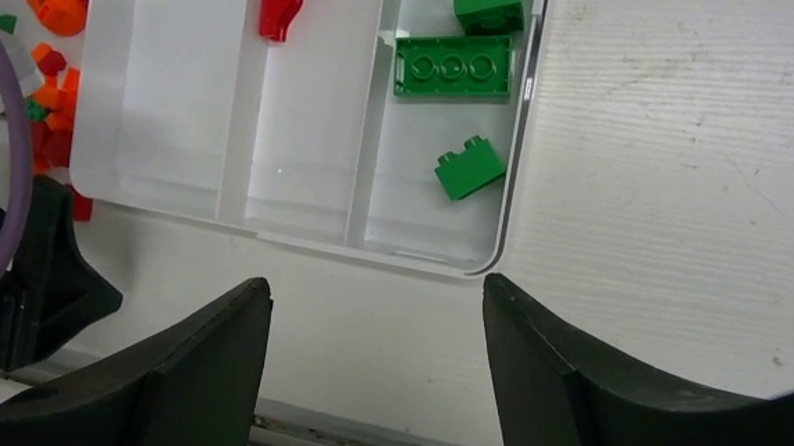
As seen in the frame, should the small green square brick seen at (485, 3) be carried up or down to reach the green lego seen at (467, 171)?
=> Down
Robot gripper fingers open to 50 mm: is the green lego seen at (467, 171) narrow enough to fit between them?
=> Yes
